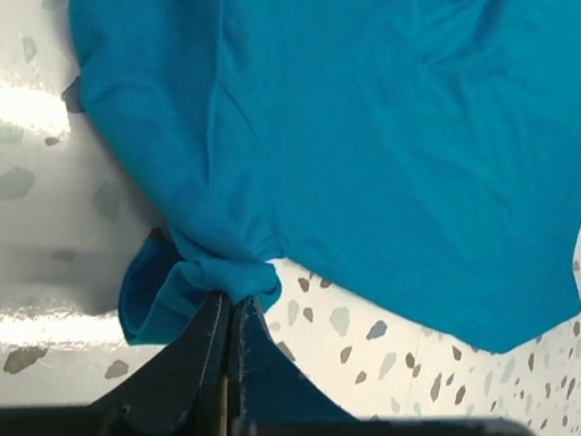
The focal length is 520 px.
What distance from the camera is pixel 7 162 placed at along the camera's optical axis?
0.171 m

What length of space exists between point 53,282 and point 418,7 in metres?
0.250

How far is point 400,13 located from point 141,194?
186 millimetres

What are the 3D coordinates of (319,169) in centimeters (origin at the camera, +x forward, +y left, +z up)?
(27.5, -1.5, 2.6)

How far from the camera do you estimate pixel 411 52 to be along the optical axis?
31.0cm

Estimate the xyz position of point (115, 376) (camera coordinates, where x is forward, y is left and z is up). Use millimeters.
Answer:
(208, 72, -65)

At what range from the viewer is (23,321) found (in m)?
0.181

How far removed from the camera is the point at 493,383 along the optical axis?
446 millimetres

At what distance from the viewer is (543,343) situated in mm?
509

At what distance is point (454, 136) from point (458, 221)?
6.0 cm

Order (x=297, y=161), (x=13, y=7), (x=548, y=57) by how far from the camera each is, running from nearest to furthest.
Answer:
1. (x=13, y=7)
2. (x=297, y=161)
3. (x=548, y=57)

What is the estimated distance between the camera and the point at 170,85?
0.197 metres

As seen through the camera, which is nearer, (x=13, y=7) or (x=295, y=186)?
(x=13, y=7)

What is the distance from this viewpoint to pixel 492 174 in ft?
1.313

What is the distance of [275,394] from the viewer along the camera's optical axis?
0.259ft

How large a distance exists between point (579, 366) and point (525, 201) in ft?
0.852

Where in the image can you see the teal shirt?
[214, 274]
